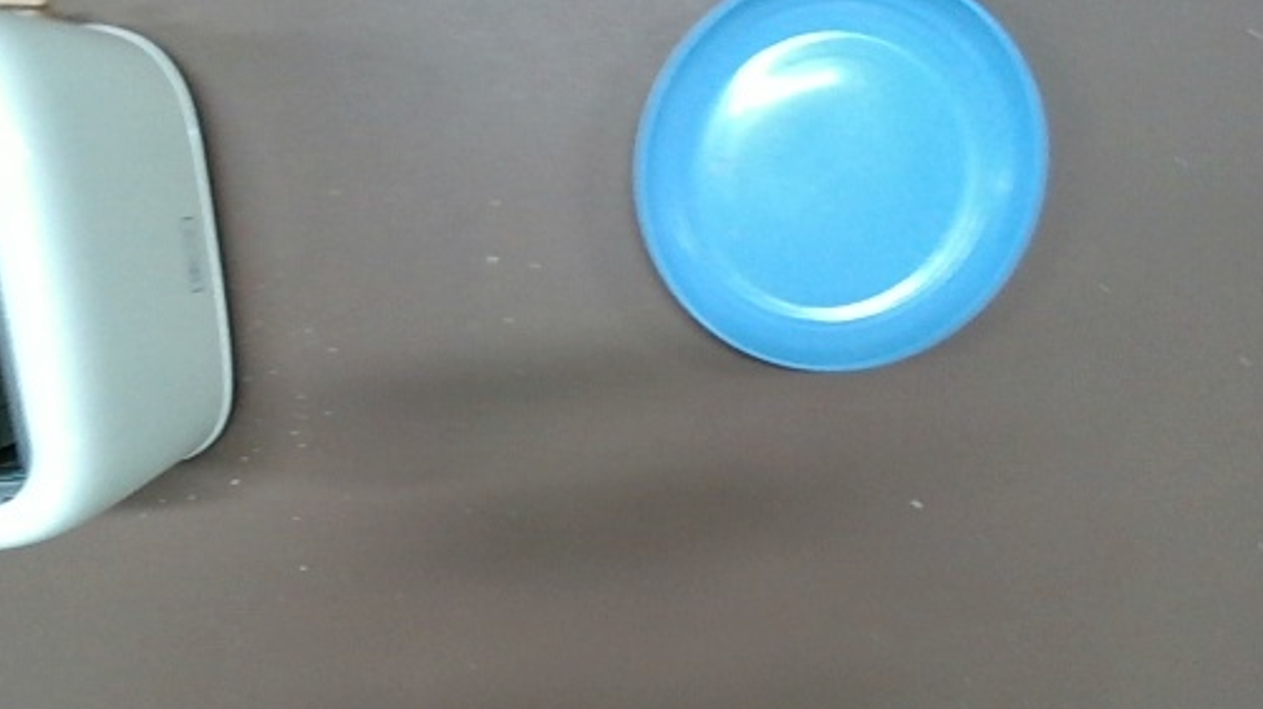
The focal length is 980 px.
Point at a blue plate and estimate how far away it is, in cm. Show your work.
Pixel: (840, 140)
Edge pixels: (636, 165), (1044, 165)
Size in pixels = 1044 − 636 = 408 px
Actual size ≈ 20.0 cm
Distance = focal length × actual size ÷ size in pixels = 980 × 20.0 ÷ 408 = 48.0 cm
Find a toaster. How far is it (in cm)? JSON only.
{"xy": [18, 150], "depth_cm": 36.6}
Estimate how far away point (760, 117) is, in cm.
49.3
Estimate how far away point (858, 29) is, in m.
0.48
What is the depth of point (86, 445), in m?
0.40
